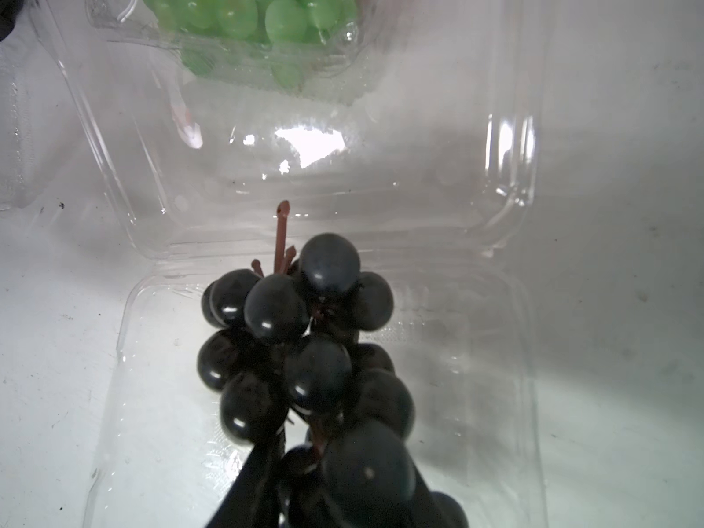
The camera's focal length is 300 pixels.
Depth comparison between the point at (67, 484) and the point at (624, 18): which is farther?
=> point at (67, 484)
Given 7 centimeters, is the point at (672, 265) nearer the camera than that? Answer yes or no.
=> No
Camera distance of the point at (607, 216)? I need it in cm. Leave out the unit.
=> 14.7
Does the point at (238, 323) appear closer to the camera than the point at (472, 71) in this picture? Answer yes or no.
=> Yes
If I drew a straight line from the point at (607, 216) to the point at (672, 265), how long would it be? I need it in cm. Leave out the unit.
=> 3.0
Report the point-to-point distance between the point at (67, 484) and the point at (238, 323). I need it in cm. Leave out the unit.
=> 24.1
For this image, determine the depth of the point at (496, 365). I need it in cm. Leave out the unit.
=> 15.1
